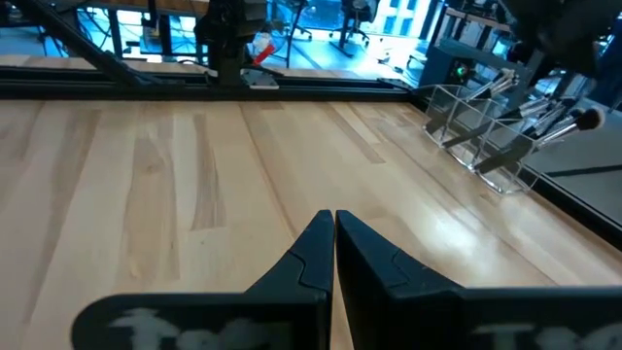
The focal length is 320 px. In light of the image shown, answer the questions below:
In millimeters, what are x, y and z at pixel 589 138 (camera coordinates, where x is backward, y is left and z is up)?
(-3103, -2779, 333)

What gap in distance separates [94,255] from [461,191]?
1.275ft

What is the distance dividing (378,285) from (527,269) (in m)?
0.312

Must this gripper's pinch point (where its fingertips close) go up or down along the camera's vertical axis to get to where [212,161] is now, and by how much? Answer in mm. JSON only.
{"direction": "up", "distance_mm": 30}

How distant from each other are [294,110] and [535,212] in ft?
1.186

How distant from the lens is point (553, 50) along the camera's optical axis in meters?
0.291

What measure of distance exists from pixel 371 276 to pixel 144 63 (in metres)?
0.619

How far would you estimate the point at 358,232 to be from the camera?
86 millimetres

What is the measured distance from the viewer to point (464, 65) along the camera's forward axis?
305.1 cm

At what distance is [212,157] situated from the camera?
37.1 centimetres

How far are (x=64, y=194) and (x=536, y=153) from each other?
52.7cm

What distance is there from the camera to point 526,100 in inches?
16.90

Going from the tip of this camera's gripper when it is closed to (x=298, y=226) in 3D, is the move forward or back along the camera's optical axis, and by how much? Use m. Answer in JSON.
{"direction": "forward", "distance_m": 0.190}

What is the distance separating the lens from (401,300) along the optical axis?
55mm

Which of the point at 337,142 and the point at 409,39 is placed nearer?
the point at 337,142

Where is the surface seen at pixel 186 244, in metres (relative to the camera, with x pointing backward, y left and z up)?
(-0.260, 0.101, -0.059)

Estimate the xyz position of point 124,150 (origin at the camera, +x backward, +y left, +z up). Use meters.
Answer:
(-0.355, 0.208, 0.025)

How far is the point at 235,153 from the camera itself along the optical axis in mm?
385

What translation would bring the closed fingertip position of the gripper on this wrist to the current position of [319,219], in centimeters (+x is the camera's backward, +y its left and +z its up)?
(1.3, 0.8, 0.4)

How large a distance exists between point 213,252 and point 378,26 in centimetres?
502.2

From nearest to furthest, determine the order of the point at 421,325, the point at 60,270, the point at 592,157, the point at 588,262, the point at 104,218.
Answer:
the point at 421,325 < the point at 60,270 < the point at 104,218 < the point at 588,262 < the point at 592,157

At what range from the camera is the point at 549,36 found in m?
0.291

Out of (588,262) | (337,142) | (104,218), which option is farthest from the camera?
(337,142)

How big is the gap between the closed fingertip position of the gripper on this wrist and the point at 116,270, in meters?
0.201

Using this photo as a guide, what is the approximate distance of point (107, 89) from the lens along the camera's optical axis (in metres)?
0.440

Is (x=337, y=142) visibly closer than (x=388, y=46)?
Yes

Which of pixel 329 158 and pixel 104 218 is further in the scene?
pixel 329 158
